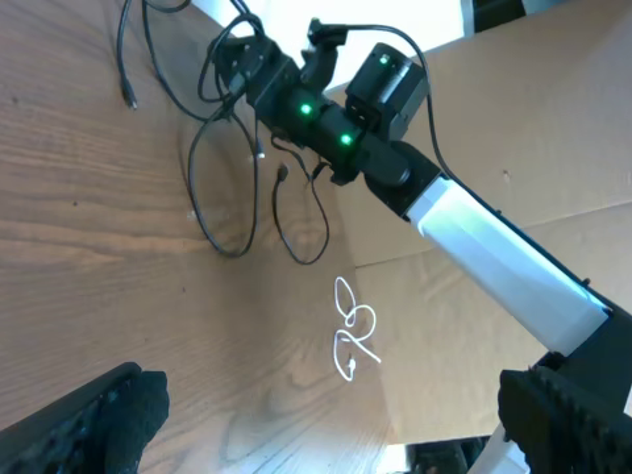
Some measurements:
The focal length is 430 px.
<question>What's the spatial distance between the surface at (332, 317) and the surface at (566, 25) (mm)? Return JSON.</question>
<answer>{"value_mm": 710}</answer>
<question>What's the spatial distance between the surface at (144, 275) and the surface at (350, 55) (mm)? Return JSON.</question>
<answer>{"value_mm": 647}</answer>
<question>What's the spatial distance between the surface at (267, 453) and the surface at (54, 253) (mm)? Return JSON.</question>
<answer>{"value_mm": 333}</answer>
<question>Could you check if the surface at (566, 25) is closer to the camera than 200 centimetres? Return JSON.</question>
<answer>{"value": true}</answer>
